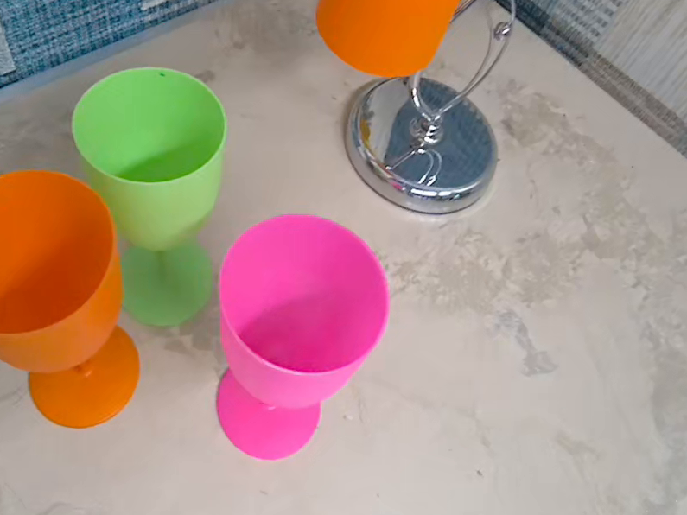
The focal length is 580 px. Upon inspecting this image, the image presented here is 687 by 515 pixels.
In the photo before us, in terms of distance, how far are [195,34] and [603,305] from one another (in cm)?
46.3

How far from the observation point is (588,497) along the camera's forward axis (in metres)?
0.446

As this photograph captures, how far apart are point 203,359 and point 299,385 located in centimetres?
17.7

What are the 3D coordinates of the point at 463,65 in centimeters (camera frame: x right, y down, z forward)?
(12.8, -20.0, 65.2)

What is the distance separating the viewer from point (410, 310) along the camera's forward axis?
488 mm

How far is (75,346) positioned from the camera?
0.269m

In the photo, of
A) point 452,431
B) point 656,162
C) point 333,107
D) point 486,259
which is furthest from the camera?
point 656,162

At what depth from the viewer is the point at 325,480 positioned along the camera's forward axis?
40.6cm

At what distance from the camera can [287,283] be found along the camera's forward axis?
337 mm

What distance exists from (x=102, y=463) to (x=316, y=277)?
19.1 centimetres

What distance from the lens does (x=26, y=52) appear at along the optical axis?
0.520m

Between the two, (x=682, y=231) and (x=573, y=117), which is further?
(x=573, y=117)

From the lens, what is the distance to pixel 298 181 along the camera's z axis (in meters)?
0.527

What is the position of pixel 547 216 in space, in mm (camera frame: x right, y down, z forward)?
(190, -38, 574)

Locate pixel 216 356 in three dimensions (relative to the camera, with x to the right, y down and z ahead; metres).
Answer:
(-0.098, 0.069, 0.429)

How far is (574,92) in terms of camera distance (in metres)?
0.674

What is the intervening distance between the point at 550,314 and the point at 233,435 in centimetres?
28.6

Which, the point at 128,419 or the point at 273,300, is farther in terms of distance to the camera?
the point at 128,419

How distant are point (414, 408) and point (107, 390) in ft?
0.735

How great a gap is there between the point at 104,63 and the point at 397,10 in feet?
1.122

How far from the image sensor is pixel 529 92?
65.4 cm

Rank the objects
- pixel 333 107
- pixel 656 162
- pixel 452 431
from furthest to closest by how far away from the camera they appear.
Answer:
pixel 656 162, pixel 333 107, pixel 452 431

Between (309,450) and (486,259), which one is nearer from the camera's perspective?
(309,450)
